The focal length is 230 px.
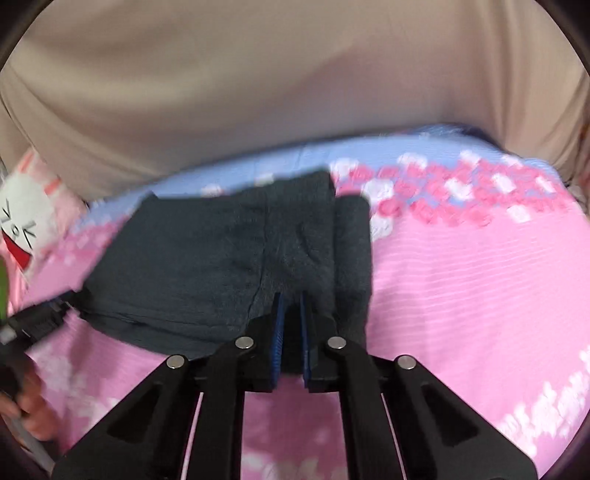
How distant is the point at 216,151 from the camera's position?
1.085 ft

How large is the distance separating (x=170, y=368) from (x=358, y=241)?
13.9 centimetres

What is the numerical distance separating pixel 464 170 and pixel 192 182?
1.376 ft

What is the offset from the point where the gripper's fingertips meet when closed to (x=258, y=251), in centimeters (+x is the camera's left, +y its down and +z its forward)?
(2.9, -2.8, 4.6)

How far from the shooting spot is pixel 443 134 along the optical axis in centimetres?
28.5

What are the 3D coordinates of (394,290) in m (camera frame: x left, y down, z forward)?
(-0.077, 0.039, 0.158)

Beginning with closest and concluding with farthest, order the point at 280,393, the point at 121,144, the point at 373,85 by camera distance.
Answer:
1. the point at 280,393
2. the point at 373,85
3. the point at 121,144

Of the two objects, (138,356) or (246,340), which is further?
(138,356)

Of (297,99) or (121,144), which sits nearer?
(297,99)

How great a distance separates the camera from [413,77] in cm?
20.0

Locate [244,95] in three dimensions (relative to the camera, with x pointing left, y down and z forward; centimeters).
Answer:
(6.0, -17.4, 22.8)

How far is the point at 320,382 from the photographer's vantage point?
63mm

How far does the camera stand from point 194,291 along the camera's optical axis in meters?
0.167

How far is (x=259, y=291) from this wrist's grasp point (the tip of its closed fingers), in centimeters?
3.6

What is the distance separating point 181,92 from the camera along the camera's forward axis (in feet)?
0.696

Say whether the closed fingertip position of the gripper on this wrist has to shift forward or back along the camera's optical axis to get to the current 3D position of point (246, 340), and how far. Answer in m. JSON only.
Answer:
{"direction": "back", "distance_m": 0.053}

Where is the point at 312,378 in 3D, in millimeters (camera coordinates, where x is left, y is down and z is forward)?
(-6, 45, 63)

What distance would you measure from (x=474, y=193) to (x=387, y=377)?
0.822 ft

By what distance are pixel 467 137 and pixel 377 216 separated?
268 mm

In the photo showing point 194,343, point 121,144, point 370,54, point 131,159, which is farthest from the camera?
point 131,159

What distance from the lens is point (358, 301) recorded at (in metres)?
0.136

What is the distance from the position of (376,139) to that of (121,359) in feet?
1.425

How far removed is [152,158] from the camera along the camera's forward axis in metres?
0.341

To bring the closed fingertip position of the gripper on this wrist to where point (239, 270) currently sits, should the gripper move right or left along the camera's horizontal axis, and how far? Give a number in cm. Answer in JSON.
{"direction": "left", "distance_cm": 4.3}

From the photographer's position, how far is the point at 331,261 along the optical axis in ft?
0.489

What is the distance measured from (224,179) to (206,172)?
0.196 feet

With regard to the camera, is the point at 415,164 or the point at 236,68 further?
the point at 415,164
